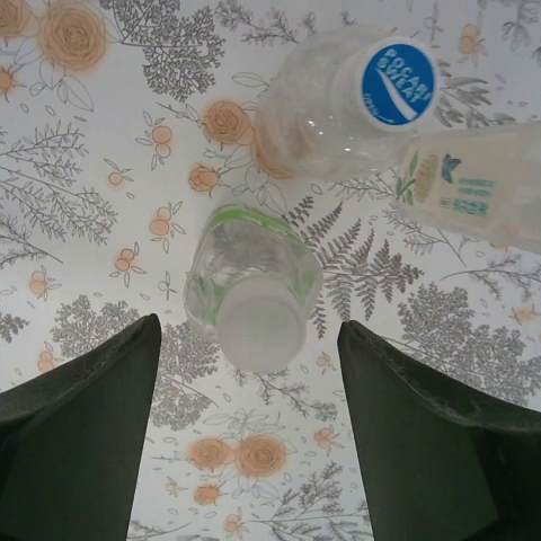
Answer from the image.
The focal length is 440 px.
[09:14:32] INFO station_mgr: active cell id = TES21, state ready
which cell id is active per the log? The active cell id is TES21.
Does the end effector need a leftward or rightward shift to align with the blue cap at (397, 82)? right
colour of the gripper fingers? dark grey to black
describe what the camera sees Two dark gripper fingers point toward a clear capped bottle on a floral surface, with two more clear containers at the upper right.
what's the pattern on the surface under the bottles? It has a floral print with orange roses, grey leafy sprigs and ferns on a white background.
